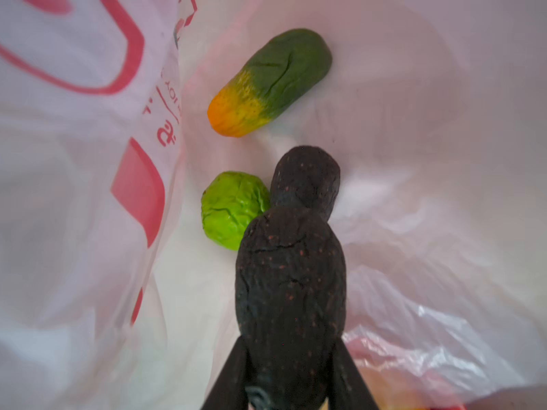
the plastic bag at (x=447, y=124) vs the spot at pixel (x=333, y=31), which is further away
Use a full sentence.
Ranking the plastic bag at (x=447, y=124) and the spot at pixel (x=333, y=31) by depth, the farther comes out as the spot at pixel (x=333, y=31).
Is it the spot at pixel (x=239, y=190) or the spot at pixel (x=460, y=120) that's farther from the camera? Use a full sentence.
Of the spot at pixel (x=239, y=190) and the spot at pixel (x=460, y=120), the camera is farther from the spot at pixel (x=239, y=190).
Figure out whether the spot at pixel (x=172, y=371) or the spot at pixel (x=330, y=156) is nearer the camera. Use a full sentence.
Comparing the spot at pixel (x=330, y=156) and the spot at pixel (x=172, y=371), the smaller distance from the camera belongs to the spot at pixel (x=330, y=156).
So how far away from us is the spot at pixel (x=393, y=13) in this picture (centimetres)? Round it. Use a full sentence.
From where the picture was taken, the spot at pixel (x=393, y=13) is about 17 centimeters away.
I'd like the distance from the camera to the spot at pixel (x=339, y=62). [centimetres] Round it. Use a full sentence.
The spot at pixel (x=339, y=62) lies at roughly 20 centimeters from the camera.
